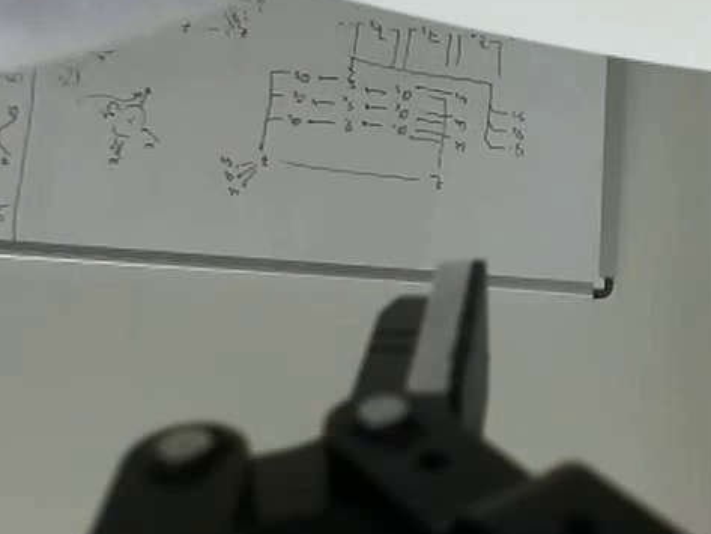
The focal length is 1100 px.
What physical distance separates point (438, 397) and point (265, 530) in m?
0.023

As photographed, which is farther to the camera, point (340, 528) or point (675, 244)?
point (675, 244)

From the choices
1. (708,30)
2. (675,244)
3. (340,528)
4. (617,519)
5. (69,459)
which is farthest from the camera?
(675,244)

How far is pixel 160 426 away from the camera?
53.55 inches

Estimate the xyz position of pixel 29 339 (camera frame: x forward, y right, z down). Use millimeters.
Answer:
(1365, -361, 78)

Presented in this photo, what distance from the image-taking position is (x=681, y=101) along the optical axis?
60.33 inches

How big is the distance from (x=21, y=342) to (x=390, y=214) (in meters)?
0.444

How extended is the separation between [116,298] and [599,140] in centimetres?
64.5

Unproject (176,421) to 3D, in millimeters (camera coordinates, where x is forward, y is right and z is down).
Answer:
(1363, -199, 176)

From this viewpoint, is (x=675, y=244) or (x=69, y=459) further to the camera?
(x=675, y=244)

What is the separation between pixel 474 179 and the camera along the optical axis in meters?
1.447

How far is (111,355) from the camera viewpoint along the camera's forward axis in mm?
1371

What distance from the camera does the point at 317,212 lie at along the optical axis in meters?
1.418

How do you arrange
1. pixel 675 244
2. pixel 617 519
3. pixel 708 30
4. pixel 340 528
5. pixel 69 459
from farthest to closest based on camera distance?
pixel 675 244
pixel 69 459
pixel 708 30
pixel 340 528
pixel 617 519

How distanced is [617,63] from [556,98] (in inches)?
4.64

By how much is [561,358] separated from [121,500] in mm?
1361

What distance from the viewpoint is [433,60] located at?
146.9cm

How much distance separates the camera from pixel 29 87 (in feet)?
4.614

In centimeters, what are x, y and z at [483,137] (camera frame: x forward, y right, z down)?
(145.9, 16.9, -17.2)

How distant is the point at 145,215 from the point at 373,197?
27.3 cm

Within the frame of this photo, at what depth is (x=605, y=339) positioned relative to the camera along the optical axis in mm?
1447

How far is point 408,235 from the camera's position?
1426mm
